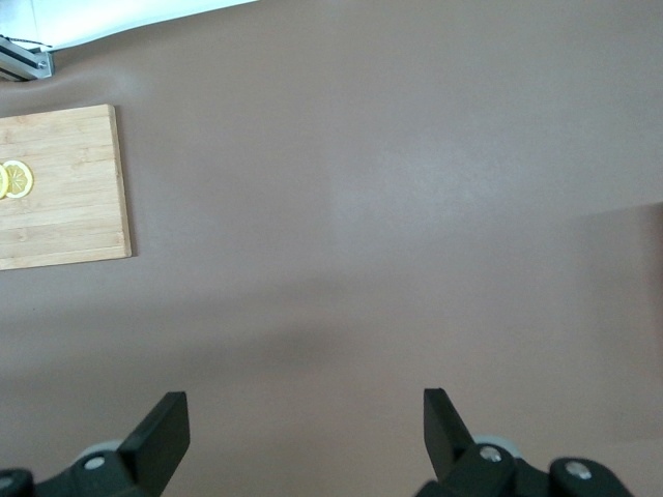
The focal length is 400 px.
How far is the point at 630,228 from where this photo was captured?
0.56 metres

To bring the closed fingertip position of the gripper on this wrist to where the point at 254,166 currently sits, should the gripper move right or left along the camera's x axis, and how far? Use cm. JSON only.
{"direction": "left", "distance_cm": 11.1}

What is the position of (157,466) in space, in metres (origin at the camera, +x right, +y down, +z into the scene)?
(-0.056, 0.069, 0.126)

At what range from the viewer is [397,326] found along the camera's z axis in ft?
1.98

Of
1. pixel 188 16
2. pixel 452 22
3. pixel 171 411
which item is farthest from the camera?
pixel 188 16

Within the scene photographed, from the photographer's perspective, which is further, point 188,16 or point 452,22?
point 188,16

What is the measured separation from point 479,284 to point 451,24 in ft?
1.24

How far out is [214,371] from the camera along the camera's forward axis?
2.082 feet

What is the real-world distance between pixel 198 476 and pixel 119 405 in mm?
174

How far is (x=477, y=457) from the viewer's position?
0.10 m

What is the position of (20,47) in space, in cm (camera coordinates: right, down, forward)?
(-47.6, -30.8, 60.4)

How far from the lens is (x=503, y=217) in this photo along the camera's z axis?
1.904ft

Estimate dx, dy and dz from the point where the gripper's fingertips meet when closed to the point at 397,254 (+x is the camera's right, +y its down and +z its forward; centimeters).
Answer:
(10.5, -5.4, 43.4)

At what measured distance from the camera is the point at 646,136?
1.821 ft

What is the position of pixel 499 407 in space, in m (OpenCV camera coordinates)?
(0.247, 0.234, 0.593)

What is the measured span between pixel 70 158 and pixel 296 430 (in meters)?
0.56

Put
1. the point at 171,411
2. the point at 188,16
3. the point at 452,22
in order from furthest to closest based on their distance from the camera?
the point at 188,16 → the point at 452,22 → the point at 171,411

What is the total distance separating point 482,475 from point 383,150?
0.54m

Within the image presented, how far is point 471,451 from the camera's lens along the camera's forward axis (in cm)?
10.9

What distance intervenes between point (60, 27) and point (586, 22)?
0.79 meters

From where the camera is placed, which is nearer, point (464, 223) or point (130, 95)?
point (464, 223)

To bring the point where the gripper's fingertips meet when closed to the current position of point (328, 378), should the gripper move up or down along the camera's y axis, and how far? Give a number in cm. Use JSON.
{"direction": "down", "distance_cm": 13.8}

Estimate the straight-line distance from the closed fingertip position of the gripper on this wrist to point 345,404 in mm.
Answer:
487

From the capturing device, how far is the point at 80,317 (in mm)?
652

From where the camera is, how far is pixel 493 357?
591 millimetres

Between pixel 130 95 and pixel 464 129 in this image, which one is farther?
pixel 130 95

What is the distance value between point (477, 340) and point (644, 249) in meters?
0.27
